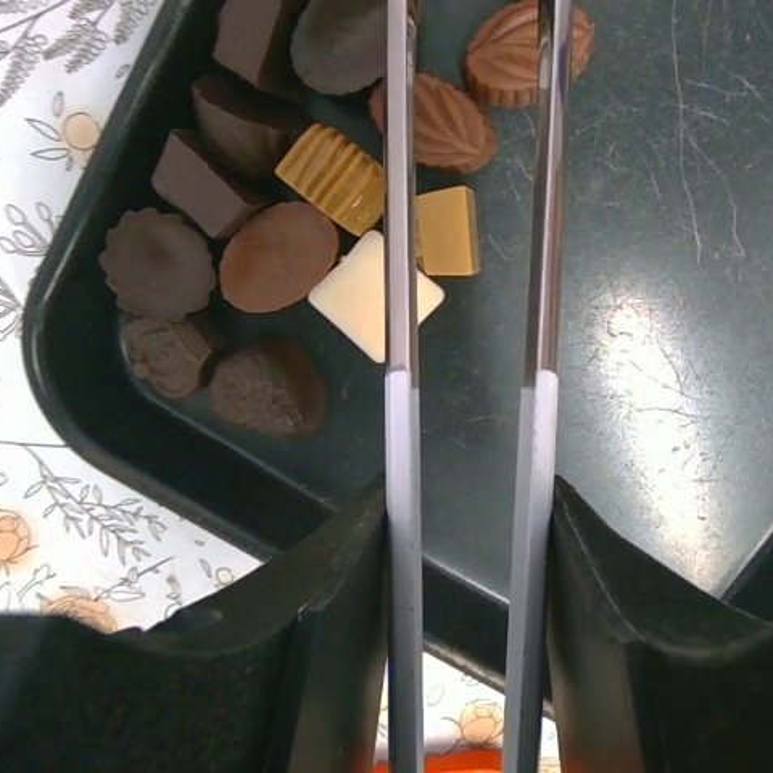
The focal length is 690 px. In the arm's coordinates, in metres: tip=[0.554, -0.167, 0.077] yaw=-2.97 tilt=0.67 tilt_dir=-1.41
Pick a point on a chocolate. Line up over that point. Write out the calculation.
Chocolate: at (279, 255)
Going straight down, the gripper lands at: (472, 410)
Error right in the picture ≈ -0.052 m
Error up in the picture ≈ 0.047 m
Picture right, in the arm's axes = (cos(yaw), sin(yaw)) = (cos(-2.97), sin(-2.97)) = (-0.985, -0.171)
Picture up, in the arm's axes = (-sin(yaw), cos(yaw)) = (0.171, -0.985)
Move = error right · picture right + error up · picture up = -0.052 · (-0.985, -0.171) + 0.047 · (0.171, -0.985) = (0.059, -0.037) m
Goal = tip + move = (0.554, -0.167) + (0.059, -0.037) = (0.613, -0.204) m
Length of the move = √(0.059² + (-0.037)²) = 0.070 m
Already lined up (within 0.02 m)? 0.070 ≥ 0.02, so no
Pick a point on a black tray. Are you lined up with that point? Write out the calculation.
Black tray: at (762, 242)
Going straight down, the gripper lands at: (472, 410)
Error right in the picture ≈ 0.085 m
Error up in the picture ≈ 0.051 m
Picture right, in the arm's axes = (cos(yaw), sin(yaw)) = (cos(-2.97), sin(-2.97)) = (-0.985, -0.171)
Picture up, in the arm's axes = (-sin(yaw), cos(yaw)) = (0.171, -0.985)
Move = error right · picture right + error up · picture up = 0.085 · (-0.985, -0.171) + 0.051 · (0.171, -0.985) = (-0.075, -0.065) m
Goal = tip + move = (0.554, -0.167) + (-0.075, -0.065) = (0.479, -0.232) m
Length of the move = √((-0.075)² + (-0.065)²) = 0.099 m
Lined up (within 0.02 m)? 0.099 ≥ 0.02, so no
